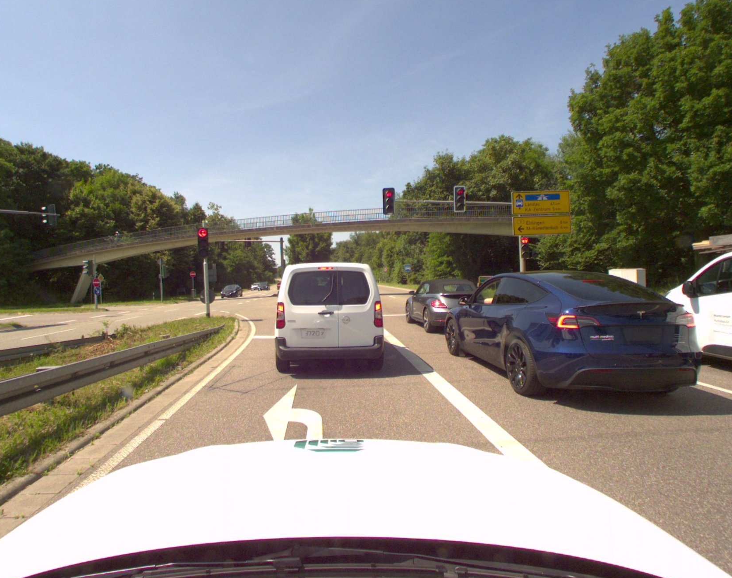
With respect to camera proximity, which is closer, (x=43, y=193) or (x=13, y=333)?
(x=13, y=333)

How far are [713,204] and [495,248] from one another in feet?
89.4

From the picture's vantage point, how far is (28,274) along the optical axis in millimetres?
48830

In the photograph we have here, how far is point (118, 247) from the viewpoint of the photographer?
136ft

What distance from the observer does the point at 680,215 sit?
82.6 feet

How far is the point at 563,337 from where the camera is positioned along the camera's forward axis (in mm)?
5104

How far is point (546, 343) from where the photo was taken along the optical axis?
17.2 feet

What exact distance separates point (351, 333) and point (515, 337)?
7.71 feet

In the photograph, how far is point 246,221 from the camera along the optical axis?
127 feet

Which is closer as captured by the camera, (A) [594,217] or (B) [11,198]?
(A) [594,217]

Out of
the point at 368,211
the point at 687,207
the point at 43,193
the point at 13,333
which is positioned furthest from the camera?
the point at 43,193

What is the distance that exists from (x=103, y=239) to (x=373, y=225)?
117 ft

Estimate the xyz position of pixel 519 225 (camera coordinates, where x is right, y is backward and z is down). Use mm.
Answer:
(7960, -23434, -3356)

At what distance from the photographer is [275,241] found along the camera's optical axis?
41.5 meters

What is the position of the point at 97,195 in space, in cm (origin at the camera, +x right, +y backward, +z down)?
(-3599, -5339, -1238)

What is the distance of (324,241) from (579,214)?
2781 centimetres

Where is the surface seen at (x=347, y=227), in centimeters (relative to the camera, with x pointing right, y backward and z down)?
(-183, -3747, -537)

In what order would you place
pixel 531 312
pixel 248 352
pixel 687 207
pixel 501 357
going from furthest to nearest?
pixel 687 207
pixel 248 352
pixel 501 357
pixel 531 312

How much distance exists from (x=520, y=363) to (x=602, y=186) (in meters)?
23.1

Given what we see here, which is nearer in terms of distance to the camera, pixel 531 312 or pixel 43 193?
pixel 531 312

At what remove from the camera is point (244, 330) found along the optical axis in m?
12.4

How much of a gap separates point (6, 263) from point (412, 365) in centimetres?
4968

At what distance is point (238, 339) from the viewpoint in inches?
423
